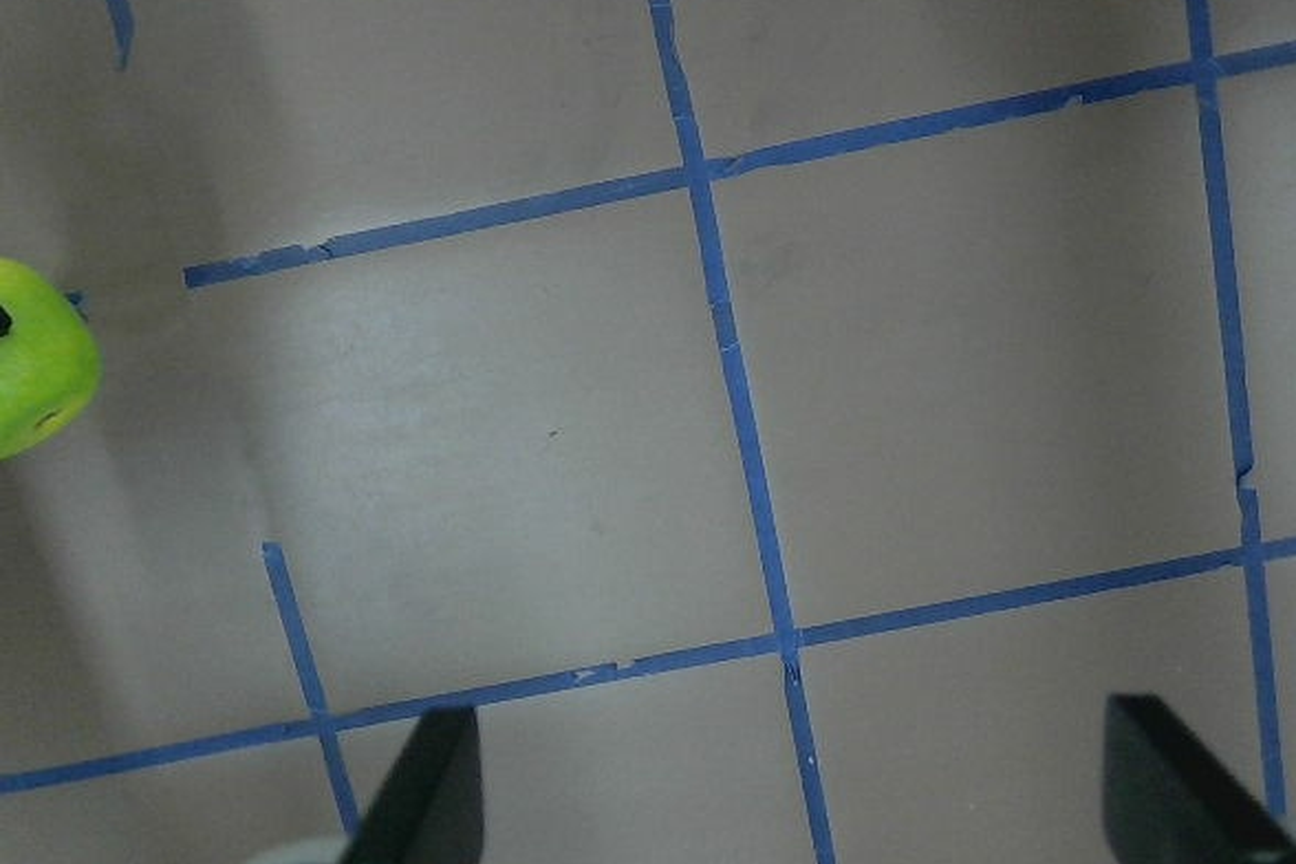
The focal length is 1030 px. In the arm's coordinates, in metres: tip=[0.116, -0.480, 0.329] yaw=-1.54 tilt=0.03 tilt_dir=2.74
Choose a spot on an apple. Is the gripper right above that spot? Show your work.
Apple: pixel (51, 366)
Spot straight below the gripper: (744, 379)
Offset right in the picture ≈ -0.283 m
Offset up in the picture ≈ 0.024 m
Picture right, in the arm's axes = (cos(yaw), sin(yaw)) = (cos(-1.54), sin(-1.54)) = (0.031, -1.000)
Picture up, in the arm's axes = (-sin(yaw), cos(yaw)) = (1.000, 0.031)
Move = offset right × picture right + offset up × picture up = -0.283 × (0.031, -1.000) + 0.024 × (1.000, 0.031) = (0.015, 0.284) m
New position = tip + move = (0.116, -0.480) + (0.015, 0.284) = (0.131, -0.196) m
Distance to move = √(0.015² + 0.284²) = 0.284 m
Lined up (within 0.02 m)? 0.284 ≥ 0.02, so no
